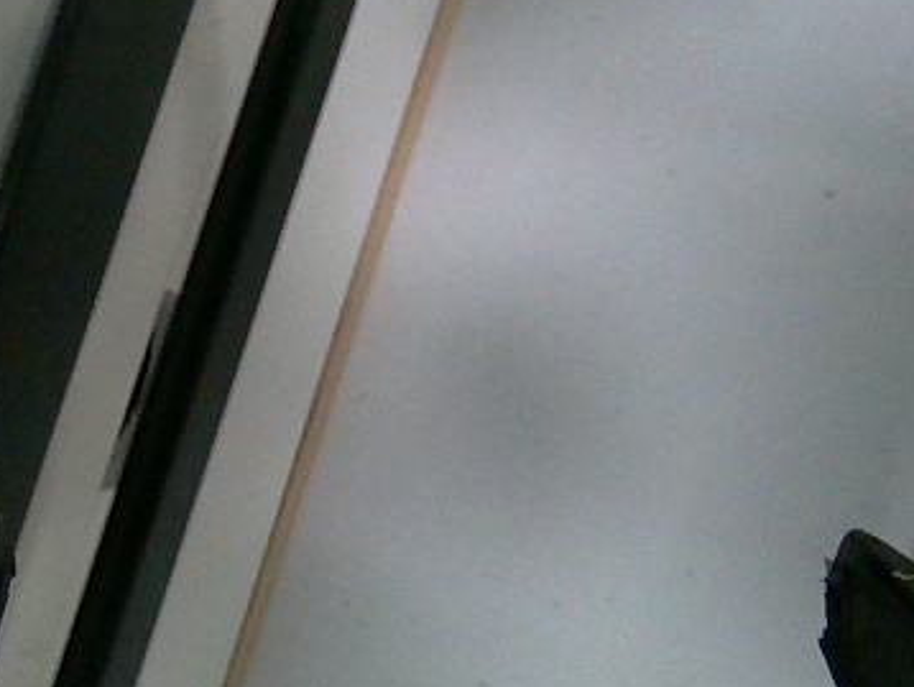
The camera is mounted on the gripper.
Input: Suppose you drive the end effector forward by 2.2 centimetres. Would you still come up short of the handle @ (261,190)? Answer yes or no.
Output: yes
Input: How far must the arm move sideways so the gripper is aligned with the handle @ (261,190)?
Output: 15 millimetres to the left
